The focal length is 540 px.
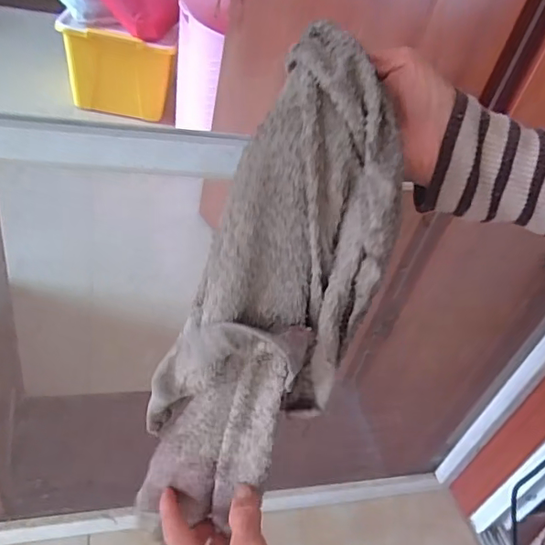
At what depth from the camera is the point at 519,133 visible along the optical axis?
0.327 metres

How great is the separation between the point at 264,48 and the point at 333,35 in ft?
4.404

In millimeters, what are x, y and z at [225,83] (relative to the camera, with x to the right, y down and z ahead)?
(-146, -586, 1661)

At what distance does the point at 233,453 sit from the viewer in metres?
0.375

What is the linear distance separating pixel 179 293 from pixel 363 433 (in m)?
1.007

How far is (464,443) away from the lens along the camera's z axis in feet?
3.676

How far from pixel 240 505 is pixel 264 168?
0.222 m

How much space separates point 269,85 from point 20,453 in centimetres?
129.2

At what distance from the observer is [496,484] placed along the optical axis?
1117 mm

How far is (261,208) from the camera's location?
0.954 feet

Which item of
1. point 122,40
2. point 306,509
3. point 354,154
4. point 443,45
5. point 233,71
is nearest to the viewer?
point 354,154

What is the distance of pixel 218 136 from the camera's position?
51.1 cm

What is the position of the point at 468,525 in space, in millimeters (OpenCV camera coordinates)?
(422, 544, 1152)

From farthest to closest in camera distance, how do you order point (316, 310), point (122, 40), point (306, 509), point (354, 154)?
point (122, 40) → point (306, 509) → point (316, 310) → point (354, 154)

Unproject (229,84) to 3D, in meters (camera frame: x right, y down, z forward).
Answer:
(-0.135, -0.585, 1.667)

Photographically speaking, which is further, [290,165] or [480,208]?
[480,208]

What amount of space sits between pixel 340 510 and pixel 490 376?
1.417 ft

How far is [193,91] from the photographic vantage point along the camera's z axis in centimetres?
187.8

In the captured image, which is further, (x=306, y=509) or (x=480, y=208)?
(x=306, y=509)

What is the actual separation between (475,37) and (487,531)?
38.92 inches

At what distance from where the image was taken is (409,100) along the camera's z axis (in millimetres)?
321

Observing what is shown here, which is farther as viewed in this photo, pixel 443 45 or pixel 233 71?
pixel 233 71

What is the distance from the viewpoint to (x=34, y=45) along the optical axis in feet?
5.617
